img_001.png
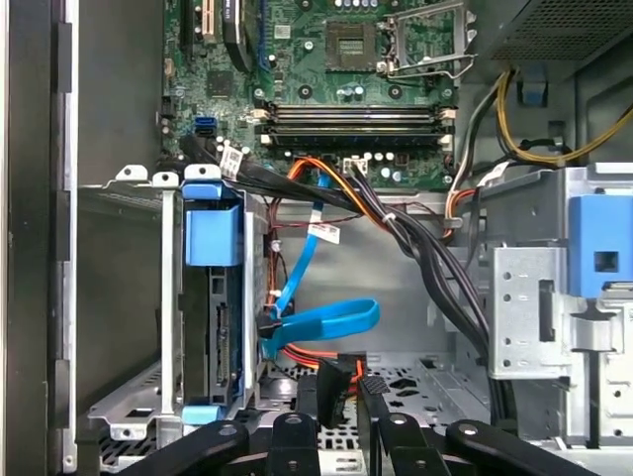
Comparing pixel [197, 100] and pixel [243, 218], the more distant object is pixel [197, 100].
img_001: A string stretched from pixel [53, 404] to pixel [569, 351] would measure 23.4 cm.
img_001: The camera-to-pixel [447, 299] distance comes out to 21.8 cm.
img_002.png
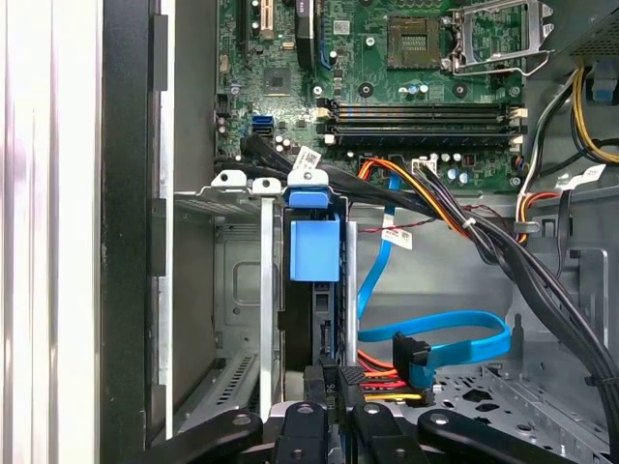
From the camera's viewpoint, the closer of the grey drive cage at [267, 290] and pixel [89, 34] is the grey drive cage at [267, 290].
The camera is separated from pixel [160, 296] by 15.6 cm.
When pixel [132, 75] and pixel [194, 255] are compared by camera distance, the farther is pixel [194, 255].
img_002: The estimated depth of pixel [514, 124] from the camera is 28.9 cm.
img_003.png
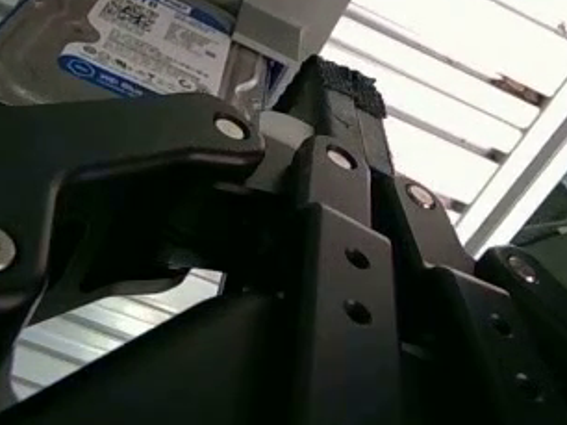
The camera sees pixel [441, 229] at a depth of 12.2 cm.
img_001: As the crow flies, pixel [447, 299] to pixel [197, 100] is 25.3 cm.
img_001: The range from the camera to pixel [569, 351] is 17.9 cm.
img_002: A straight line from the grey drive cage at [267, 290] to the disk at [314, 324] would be 2.6 cm long.
